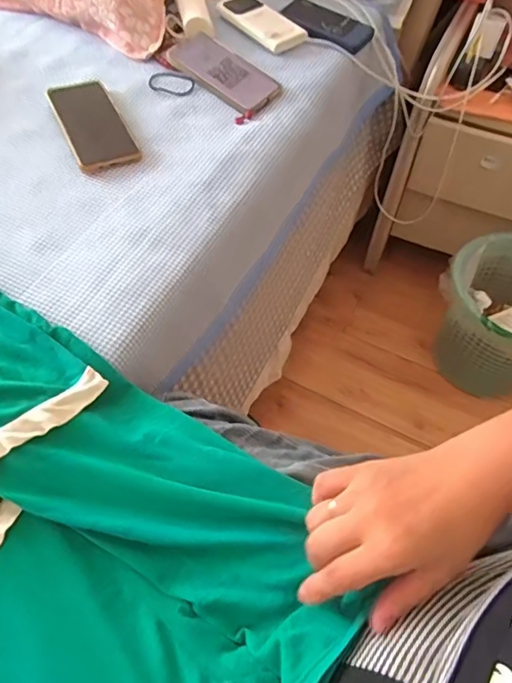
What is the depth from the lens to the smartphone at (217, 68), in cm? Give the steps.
Edge pixels: (178, 40), (267, 104)
Physical span across the view ≈ 15.6 cm
Span in pixels = √((267 − 178)² + (104 − 40)²) = 110 px
Focal length ≈ 510 px
Depth = focal length × physical span / span in pixels = 510 × 15.6 / 110 = 72.3 cm
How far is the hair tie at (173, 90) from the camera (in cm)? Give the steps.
Edge pixels: (148, 79), (194, 90)
Physical span across the view ≈ 6.7 cm
Span in pixels = √((194 − 148)² + (90 − 79)²) = 47 px
Depth = focal length × physical span / span in pixels = 510 × 6.7 / 47 = 72.7 cm
